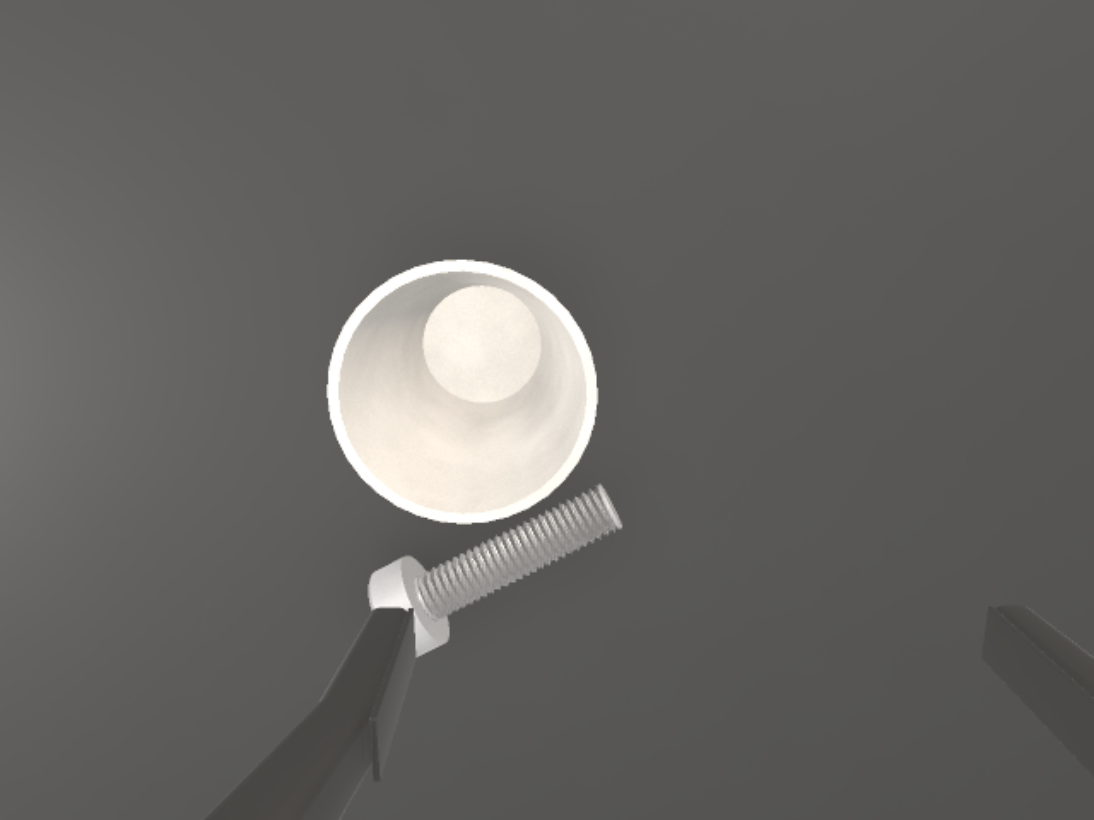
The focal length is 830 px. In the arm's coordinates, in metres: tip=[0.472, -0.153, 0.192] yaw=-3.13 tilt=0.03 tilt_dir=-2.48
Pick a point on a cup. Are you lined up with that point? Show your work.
Cup: pixel (462, 392)
Spot straight below the gripper: (600, 394)
Error right in the picture ≈ -0.055 m
Error up in the picture ≈ 0.003 m
Picture right, in the arm's axes = (cos(yaw), sin(yaw)) = (cos(-3.13), sin(-3.13)) = (-1.000, -0.012)
Picture up, in the arm's axes = (-sin(yaw), cos(yaw)) = (0.012, -1.000)
Move = error right * picture right + error up * picture up = -0.055 * (-1.000, -0.012) + 0.003 * (0.012, -1.000) = (0.055, -0.002) m
New position = tip + move = (0.472, -0.153) + (0.055, -0.002) = (0.527, -0.155) m
Distance to move = sqrt(0.055^2 + (-0.002)^2) = 0.055 m
Lined up (within 0.02 m)? 0.055 >= 0.02, so no
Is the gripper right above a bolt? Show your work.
Bolt: pixel (488, 566)
Spot straight below the gripper: (600, 394)
Error right in the picture ≈ -0.045 m
Error up in the picture ≈ -0.062 m
Picture right, in the arm's axes = (cos(yaw), sin(yaw)) = (cos(-3.13), sin(-3.13)) = (-1.000, -0.012)
Picture up, in the arm's axes = (-sin(yaw), cos(yaw)) = (0.012, -1.000)
Move = error right * picture right + error up * picture up = -0.045 * (-1.000, -0.012) + (-0.062) * (0.012, -1.000) = (0.044, 0.063) m
New position = tip + move = (0.472, -0.153) + (0.044, 0.063) = (0.516, -0.090) m
Distance to move = sqrt(0.044^2 + 0.063^2) = 0.077 m
Lined up (within 0.02 m)? 0.077 >= 0.02, so no
